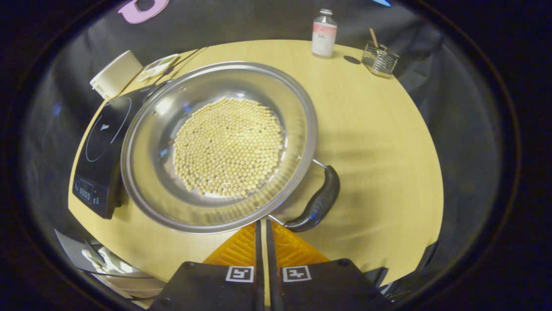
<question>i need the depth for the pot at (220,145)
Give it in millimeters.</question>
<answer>It's 225mm away.</answer>
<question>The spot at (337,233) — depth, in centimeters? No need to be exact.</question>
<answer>17cm or so.</answer>
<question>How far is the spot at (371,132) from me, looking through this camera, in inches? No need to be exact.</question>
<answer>10in or so.</answer>
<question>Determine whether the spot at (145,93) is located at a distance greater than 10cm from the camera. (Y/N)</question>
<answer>Y</answer>
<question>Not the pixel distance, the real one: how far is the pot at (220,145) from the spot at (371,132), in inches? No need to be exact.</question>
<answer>About 10in, straight-line.</answer>
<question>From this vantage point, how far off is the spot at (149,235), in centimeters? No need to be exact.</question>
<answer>It's about 16cm away.</answer>
